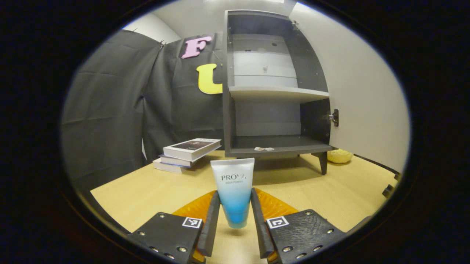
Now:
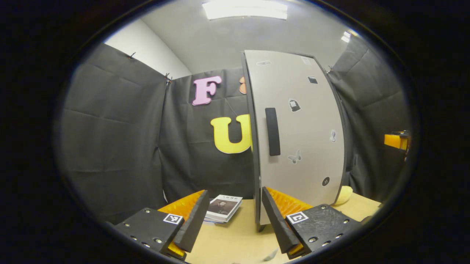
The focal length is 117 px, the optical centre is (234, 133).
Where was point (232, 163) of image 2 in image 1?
[214, 106]
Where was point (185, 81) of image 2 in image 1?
[178, 43]
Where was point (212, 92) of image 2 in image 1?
[201, 47]
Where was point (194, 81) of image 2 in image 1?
[186, 41]
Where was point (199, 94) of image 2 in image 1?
[189, 49]
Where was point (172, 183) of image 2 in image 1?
[152, 133]
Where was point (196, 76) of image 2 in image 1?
[188, 38]
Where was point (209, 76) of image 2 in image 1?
[201, 37]
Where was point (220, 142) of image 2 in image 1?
[204, 83]
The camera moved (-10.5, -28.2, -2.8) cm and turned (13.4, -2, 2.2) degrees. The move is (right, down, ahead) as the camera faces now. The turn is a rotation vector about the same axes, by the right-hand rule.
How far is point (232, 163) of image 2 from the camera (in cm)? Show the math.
Match in image 1: (214, 106)
Lens distortion: too large to triangulate
Estimated depth ≈ 86.3 cm
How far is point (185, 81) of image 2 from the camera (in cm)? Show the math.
Match in image 1: (178, 43)
Lens distortion: too large to triangulate
Estimated depth ≈ 106.2 cm
